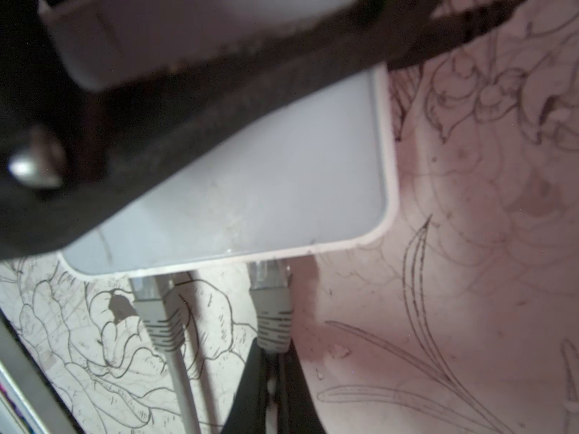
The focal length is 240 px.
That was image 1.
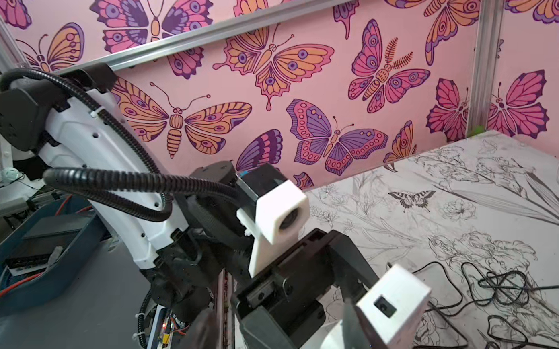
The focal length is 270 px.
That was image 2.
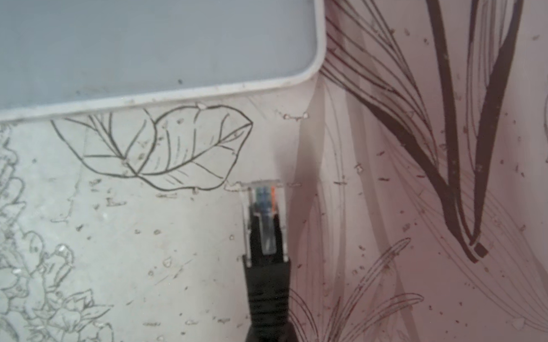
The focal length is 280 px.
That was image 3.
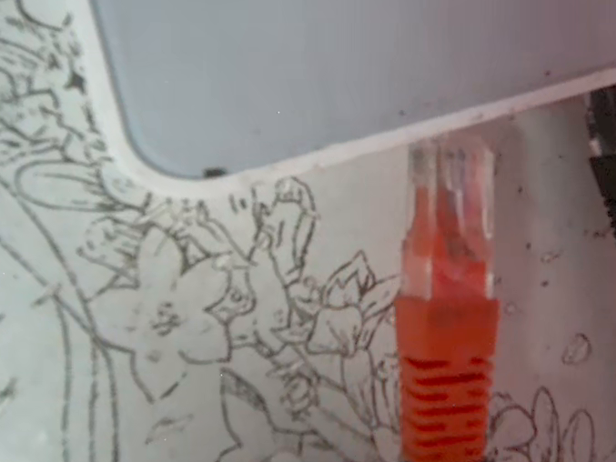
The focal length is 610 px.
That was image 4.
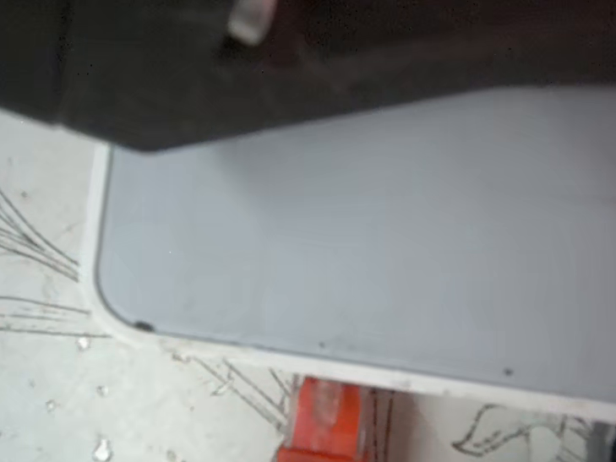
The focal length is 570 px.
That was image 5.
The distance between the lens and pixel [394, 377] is 3 inches.
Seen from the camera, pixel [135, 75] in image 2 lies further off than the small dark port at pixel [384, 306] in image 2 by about 17 inches.
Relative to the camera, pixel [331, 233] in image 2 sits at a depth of 10 inches.
